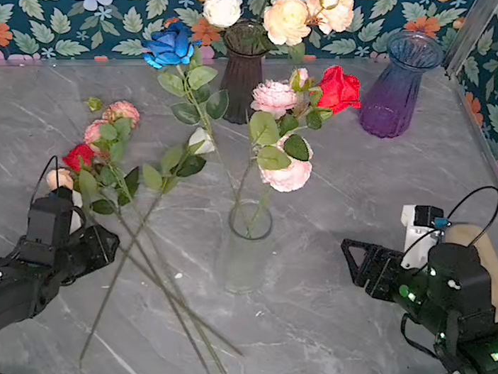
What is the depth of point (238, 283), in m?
0.886
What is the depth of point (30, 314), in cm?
64.3
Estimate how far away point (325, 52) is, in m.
1.244
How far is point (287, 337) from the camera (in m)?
0.843
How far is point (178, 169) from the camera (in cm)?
102.1
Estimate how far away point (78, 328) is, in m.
0.849
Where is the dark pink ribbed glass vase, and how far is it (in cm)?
(243, 43), 93.0 cm
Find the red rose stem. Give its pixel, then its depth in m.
(339, 91), 0.595 m
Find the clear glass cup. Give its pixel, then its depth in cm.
(250, 225), 78.9 cm
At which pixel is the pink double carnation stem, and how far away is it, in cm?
(283, 157), 64.0 cm
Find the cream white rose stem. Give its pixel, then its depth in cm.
(190, 157), 102.7 cm
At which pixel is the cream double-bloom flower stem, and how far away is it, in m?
(289, 18), 0.776 m
